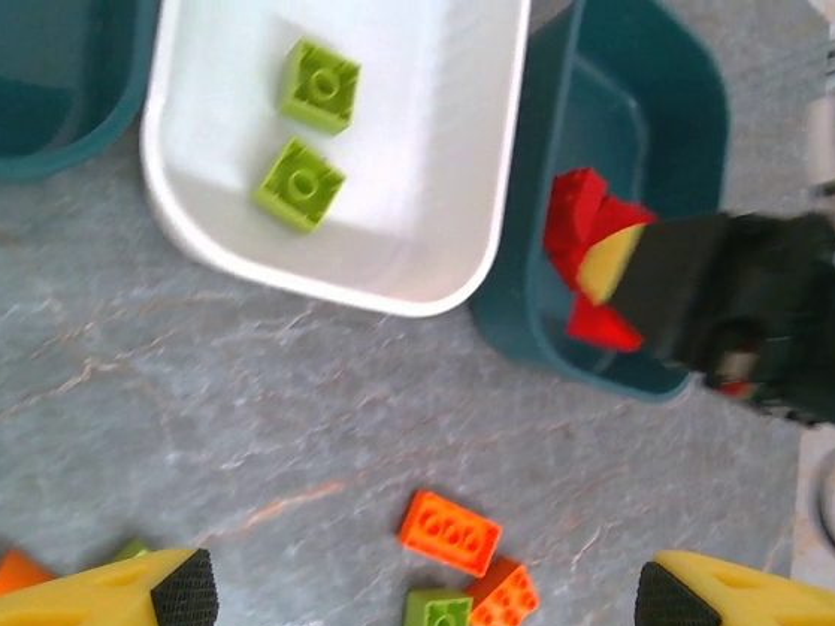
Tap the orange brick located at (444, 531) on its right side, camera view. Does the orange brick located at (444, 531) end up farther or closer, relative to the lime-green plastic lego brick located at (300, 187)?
Closer
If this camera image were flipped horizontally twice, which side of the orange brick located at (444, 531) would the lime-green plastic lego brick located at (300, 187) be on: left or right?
Left
